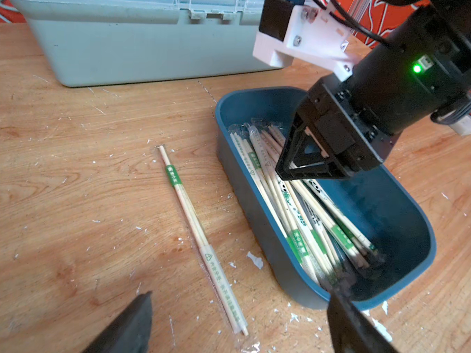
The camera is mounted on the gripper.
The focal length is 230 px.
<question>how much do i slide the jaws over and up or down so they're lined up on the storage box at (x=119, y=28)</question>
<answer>0.140 metres left and 0.107 metres up</answer>
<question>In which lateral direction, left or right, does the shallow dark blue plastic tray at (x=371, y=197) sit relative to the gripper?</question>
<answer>right</answer>
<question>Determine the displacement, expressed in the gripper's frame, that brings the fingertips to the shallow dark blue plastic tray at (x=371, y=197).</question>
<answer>0.162 metres right, 0.063 metres down and 0.175 metres forward</answer>
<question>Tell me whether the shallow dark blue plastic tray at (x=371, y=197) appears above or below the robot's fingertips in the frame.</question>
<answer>above</answer>
